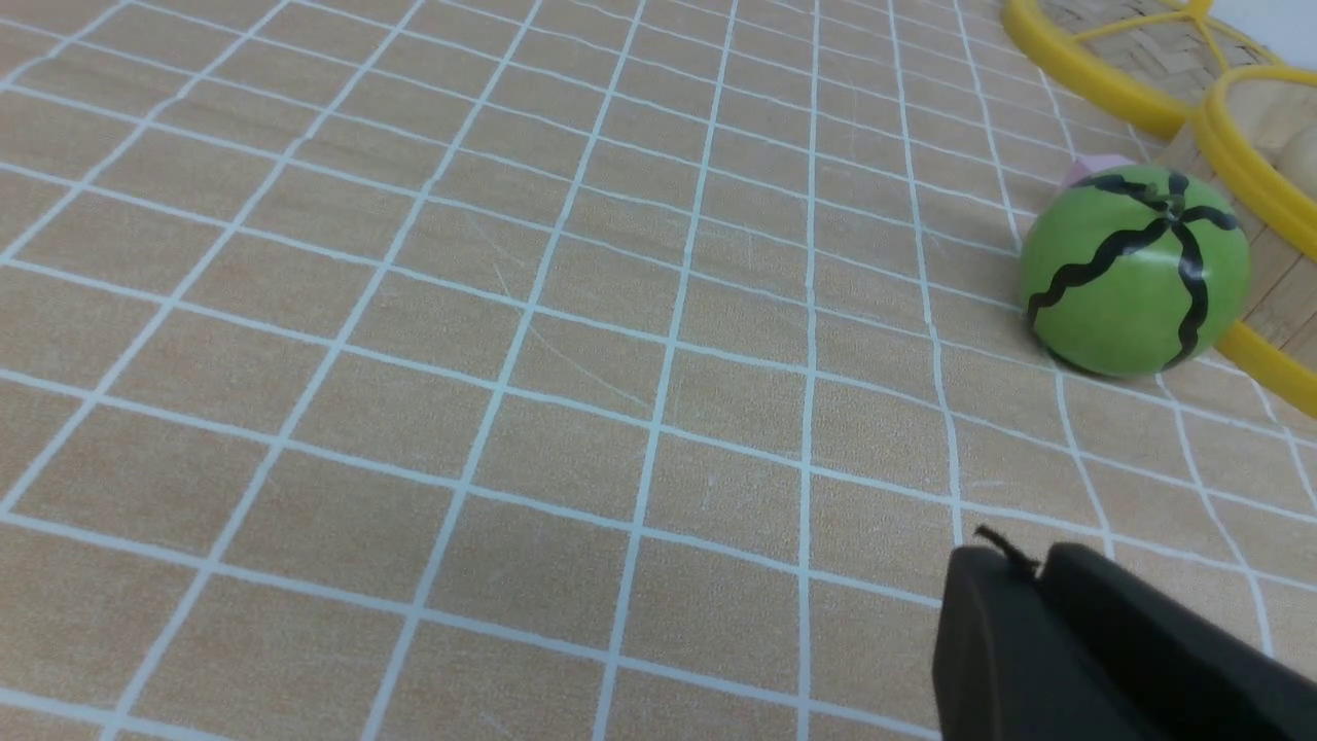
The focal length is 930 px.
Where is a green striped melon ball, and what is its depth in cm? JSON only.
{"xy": [1136, 245], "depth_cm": 30.6}
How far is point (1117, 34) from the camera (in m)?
0.577
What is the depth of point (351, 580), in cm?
22.1
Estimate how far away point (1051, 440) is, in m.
0.321
